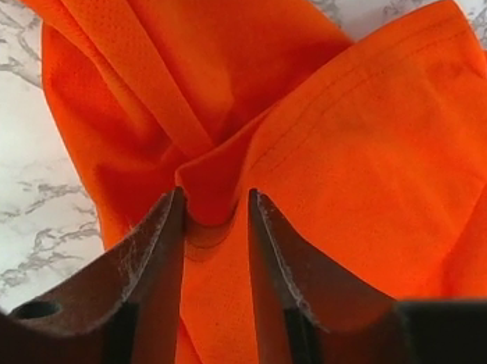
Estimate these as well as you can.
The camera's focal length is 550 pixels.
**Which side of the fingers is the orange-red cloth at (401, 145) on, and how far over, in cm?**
Right by 6.9 cm.

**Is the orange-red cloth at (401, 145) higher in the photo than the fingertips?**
Yes.

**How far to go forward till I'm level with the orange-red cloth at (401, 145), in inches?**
1.9 in.

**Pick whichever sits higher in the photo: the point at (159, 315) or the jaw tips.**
The jaw tips.

